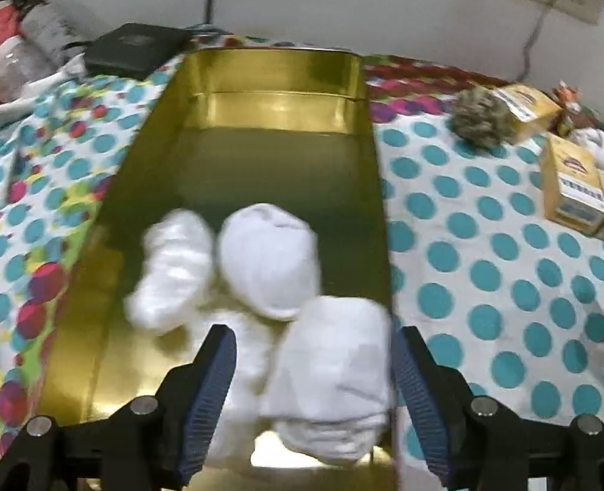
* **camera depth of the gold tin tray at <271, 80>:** 316 millimeters
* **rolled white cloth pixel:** <334, 378>
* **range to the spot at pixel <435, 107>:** 336 millimeters
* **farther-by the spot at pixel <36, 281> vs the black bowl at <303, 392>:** not in frame
